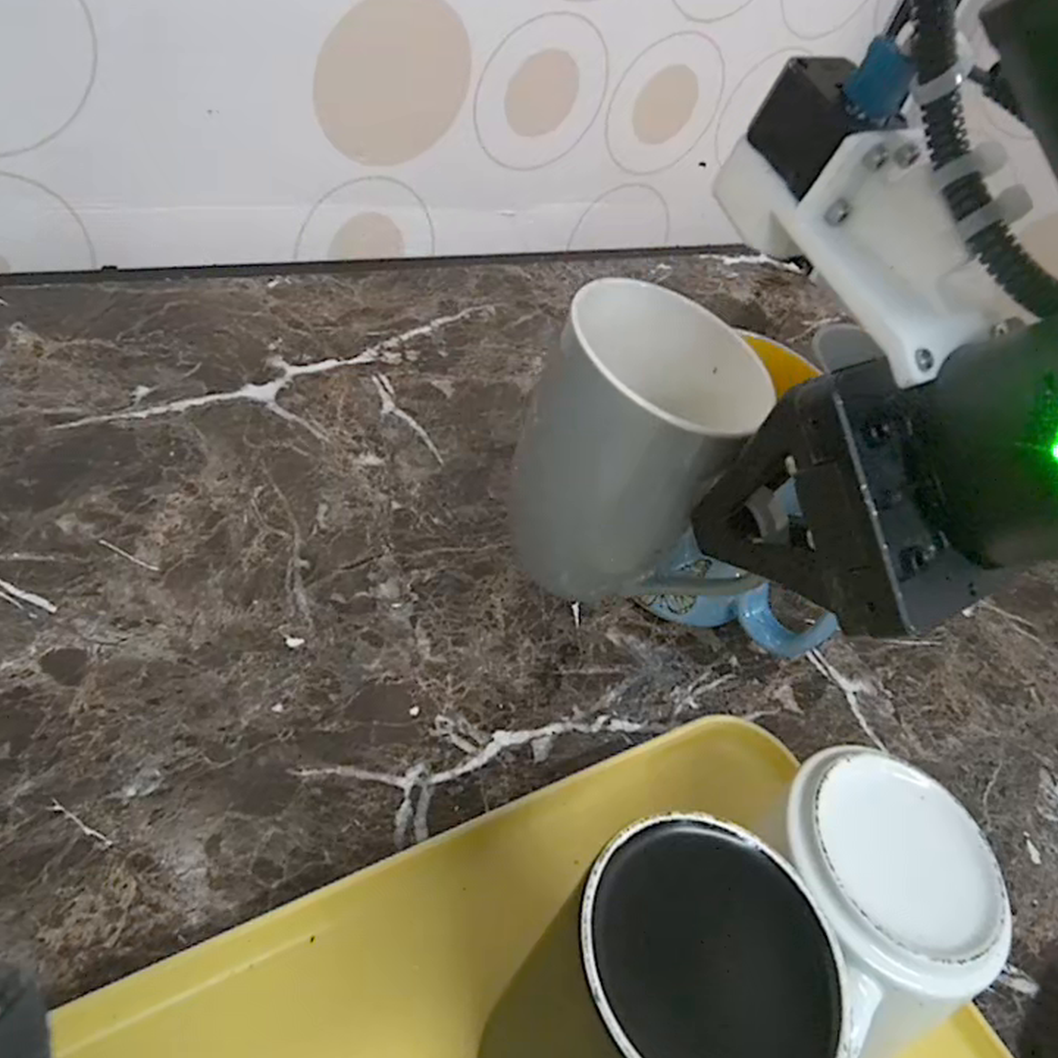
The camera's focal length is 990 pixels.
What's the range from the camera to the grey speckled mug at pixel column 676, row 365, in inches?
15.3 inches

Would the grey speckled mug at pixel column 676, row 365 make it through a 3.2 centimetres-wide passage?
no

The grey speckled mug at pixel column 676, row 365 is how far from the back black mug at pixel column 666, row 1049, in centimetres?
22.6 centimetres

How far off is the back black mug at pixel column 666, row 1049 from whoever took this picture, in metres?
0.245 metres

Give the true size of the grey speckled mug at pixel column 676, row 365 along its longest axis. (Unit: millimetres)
118 millimetres

